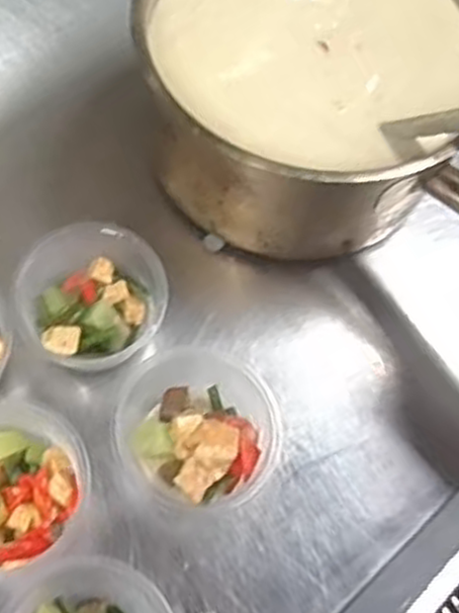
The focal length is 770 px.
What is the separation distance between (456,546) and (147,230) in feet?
3.288

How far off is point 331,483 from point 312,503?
1.8 cm

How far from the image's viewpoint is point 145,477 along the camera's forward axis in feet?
1.695

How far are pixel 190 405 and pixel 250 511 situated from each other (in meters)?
0.077

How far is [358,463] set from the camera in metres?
0.542

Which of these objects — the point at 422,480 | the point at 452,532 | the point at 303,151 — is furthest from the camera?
the point at 452,532

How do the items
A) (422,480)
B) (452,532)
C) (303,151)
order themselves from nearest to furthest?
(303,151) < (422,480) < (452,532)

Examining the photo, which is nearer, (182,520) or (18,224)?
(182,520)

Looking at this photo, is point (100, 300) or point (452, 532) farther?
point (452, 532)

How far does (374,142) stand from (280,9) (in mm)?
133

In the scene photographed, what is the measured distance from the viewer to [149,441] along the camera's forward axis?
20.34 inches

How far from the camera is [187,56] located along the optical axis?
515mm

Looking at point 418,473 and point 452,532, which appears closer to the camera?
point 418,473

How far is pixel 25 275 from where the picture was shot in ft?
1.652

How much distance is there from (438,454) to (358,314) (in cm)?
11.2

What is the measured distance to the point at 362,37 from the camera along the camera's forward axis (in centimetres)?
54.7

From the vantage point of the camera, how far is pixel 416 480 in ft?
1.781

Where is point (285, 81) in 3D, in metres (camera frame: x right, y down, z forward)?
(0.039, -0.156, 0.524)

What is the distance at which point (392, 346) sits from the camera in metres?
0.574

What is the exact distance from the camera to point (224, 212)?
546 millimetres

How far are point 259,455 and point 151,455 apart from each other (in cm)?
7.1

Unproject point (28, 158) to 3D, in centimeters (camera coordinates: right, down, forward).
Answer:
(-15.6, -11.5, 57.6)

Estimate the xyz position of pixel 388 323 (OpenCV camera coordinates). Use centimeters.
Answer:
(11.8, 1.1, 59.2)
